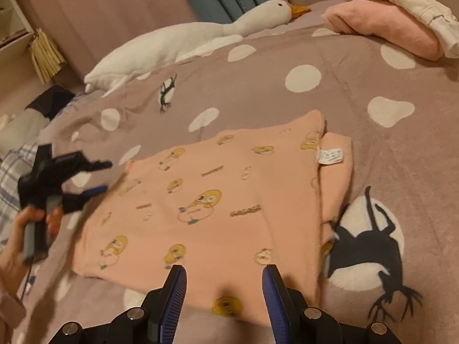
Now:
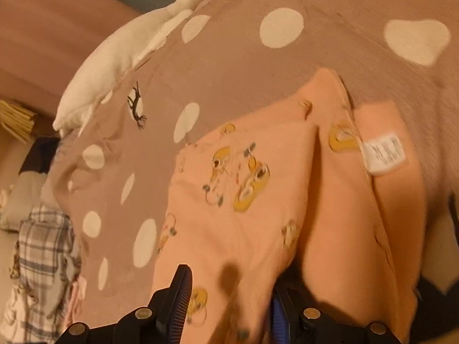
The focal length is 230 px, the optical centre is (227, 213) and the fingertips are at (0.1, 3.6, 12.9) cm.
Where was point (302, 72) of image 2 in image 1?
[302, 112]
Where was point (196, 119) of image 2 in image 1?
[213, 120]
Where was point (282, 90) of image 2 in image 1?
[283, 119]
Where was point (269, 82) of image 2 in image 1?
[278, 113]
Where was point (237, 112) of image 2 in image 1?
[246, 125]
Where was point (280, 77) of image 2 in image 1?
[287, 111]
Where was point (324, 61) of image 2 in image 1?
[320, 109]
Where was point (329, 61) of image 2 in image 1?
[323, 109]
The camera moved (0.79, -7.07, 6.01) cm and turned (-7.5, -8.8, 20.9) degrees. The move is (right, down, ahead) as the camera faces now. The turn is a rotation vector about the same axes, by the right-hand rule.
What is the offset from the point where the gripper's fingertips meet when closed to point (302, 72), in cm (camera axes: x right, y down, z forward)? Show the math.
In image 1: (302, 112)
Lens distortion: too large to triangulate
Estimated depth ~ 17.8 cm
Right of the camera ~ 7.1 cm
Down from the camera ~ -13.4 cm
Offset = (right, down, depth) - fingertips = (7.1, -13.4, 17.8) - (0.1, 3.6, 12.9) = (7.0, -17.0, 4.9) cm
If I closed now, would that point be between the fingertips? no
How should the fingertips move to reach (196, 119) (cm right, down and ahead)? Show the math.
In image 1: (213, 120)
Lens distortion: small
Without the rotation = (213, 120) rotated by (7.5, 8.8, -20.9) degrees = (208, 90)
Parallax in y = 90 - 119 = -29 px
Pixels from centre = 90 - 213 = -123 px
Depth = (focal length * move down - pixels from centre * move ahead) / parallax = (230 * (-7.07) - (-123) * 6.01) / (-29) = (-1626.1 - (-739.23)) / (-29) = -886.87 / (-29) = 30.6 cm
Right of the camera ~ -4.4 cm
Down from the camera ~ -13.5 cm
Offset = (right, down, depth) - fingertips = (-4.4, -13.5, 30.6) - (0.1, 3.6, 12.9) = (-4.5, -17.1, 17.7) cm
If I closed now, would that point be between the fingertips? no
